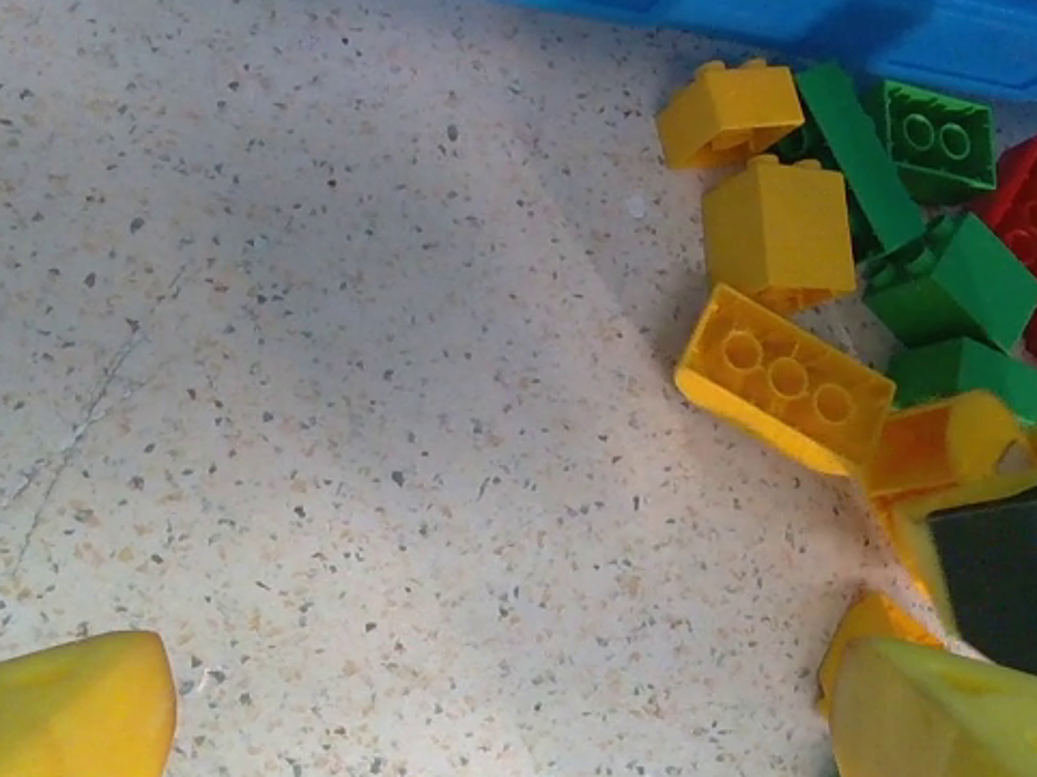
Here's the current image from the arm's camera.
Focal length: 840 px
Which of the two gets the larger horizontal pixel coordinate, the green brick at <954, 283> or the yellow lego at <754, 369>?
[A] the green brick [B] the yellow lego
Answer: A
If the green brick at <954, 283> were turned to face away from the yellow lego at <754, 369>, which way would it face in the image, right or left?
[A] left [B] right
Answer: B
